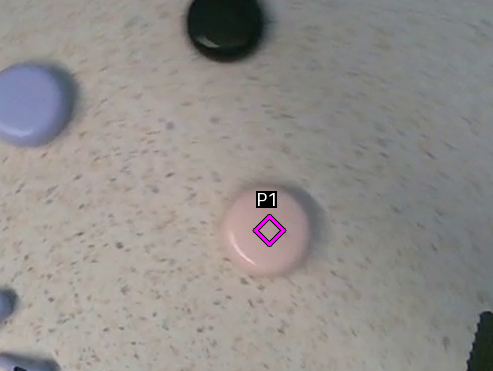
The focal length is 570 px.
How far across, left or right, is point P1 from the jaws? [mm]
right: 42
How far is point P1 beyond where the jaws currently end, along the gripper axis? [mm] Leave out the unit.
177
